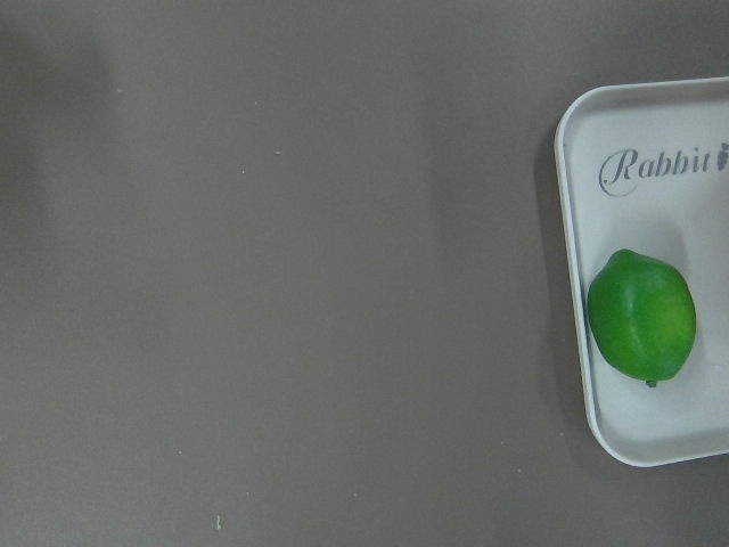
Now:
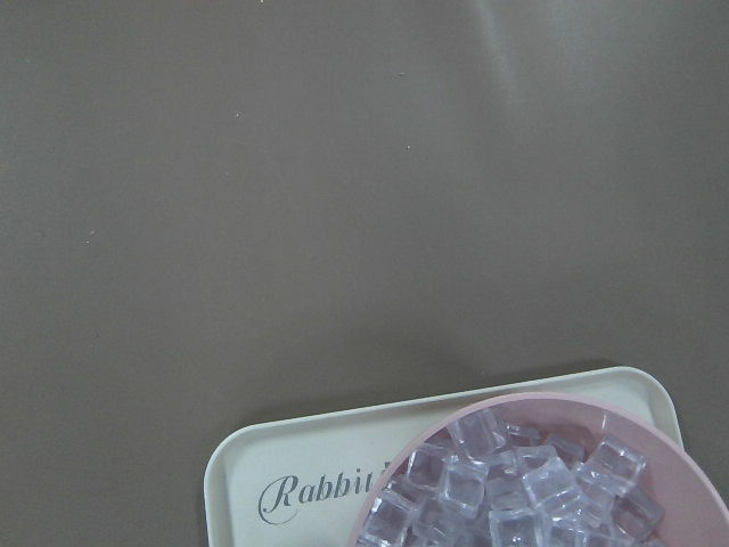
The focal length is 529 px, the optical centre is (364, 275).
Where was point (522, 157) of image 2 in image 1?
out of view
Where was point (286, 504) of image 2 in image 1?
[626, 177]
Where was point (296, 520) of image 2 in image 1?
[636, 193]
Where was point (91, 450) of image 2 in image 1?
[424, 110]
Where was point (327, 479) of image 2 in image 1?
[666, 155]
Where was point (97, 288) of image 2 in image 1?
out of view
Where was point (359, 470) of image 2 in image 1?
[697, 149]
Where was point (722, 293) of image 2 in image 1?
out of view
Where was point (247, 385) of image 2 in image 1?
[583, 54]
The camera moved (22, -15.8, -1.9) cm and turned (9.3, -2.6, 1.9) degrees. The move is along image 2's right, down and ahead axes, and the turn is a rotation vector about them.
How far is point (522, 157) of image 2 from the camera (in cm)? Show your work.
In image 1: out of view, so can't triangulate
Depth by eye: about 39.0 cm
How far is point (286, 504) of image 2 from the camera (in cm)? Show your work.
In image 1: (626, 177)
Lens distortion: small
Without the rotation = (626, 177) rotated by (-9.3, 2.6, -1.9) degrees = (649, 254)
Parallax in x = 649 - 286 = 363 px
Pixels from centre = 649 - 364 = 285 px
Depth = (focal length * move right - pixels from centre * move ahead) / parallax = (529 * 22 - 285 * (-1.9)) / 363 = (11638 - (-541.5)) / 363 = 12179.5 / 363 = 33.6 cm
